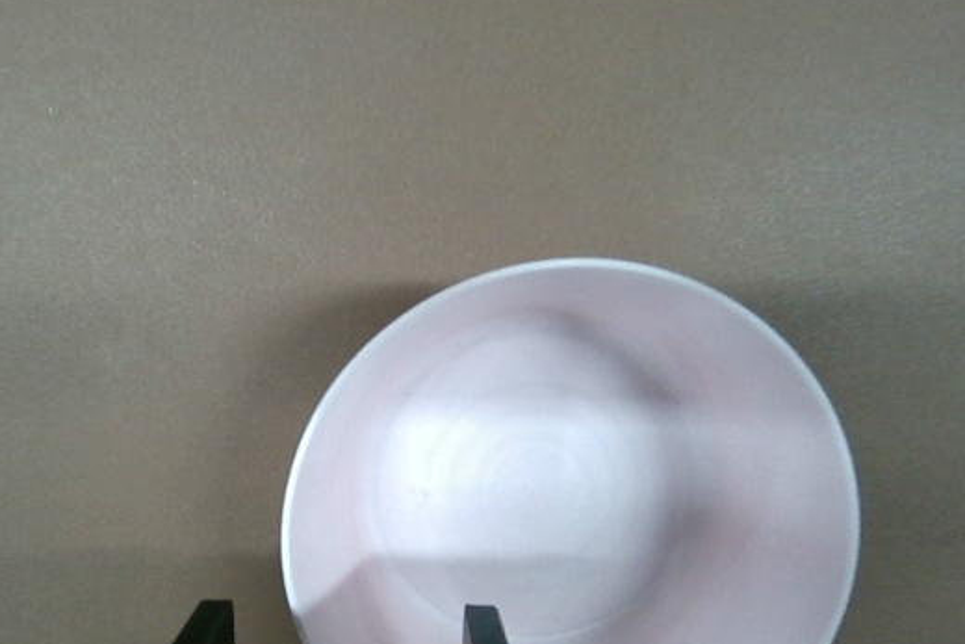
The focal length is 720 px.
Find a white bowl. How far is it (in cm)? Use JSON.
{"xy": [581, 446], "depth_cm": 18.8}
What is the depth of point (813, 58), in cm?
17.6
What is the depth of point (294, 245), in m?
0.18
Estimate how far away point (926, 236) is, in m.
0.18
